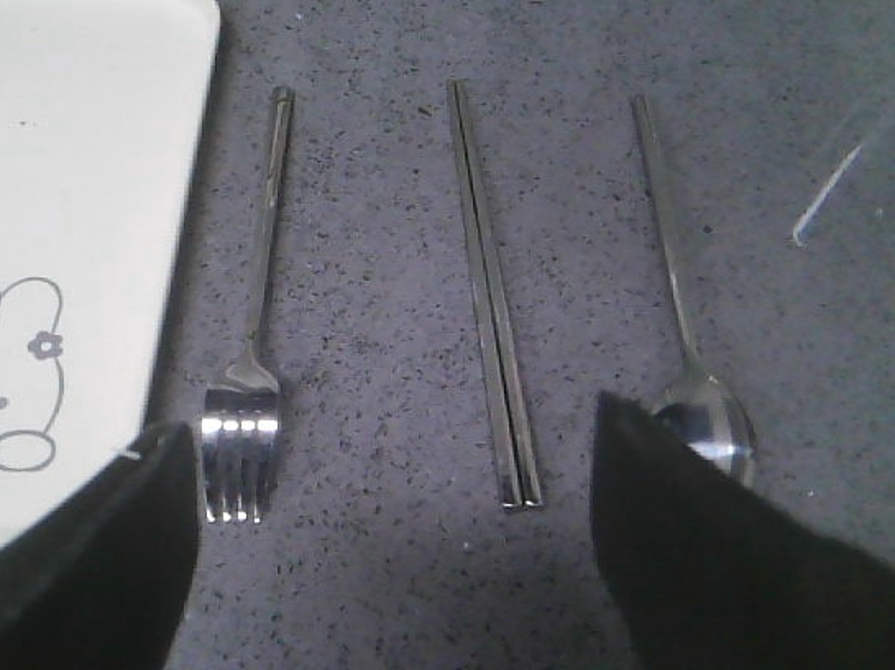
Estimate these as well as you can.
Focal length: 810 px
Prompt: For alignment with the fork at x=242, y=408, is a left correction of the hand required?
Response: yep

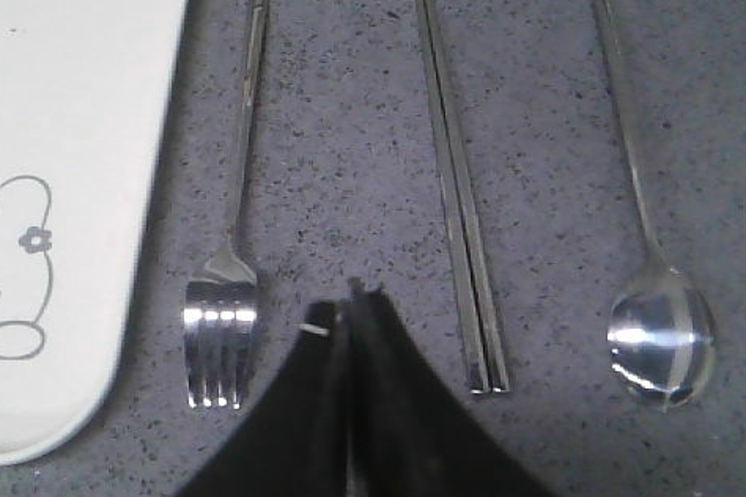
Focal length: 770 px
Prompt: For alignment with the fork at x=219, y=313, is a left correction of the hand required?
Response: yep

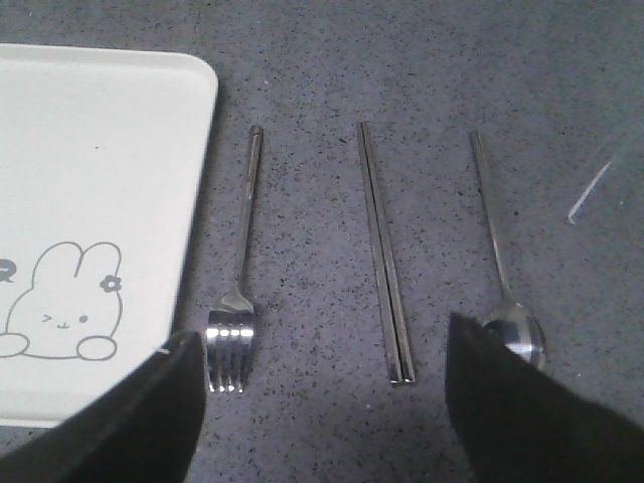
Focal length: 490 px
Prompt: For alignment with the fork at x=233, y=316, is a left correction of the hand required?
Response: yep

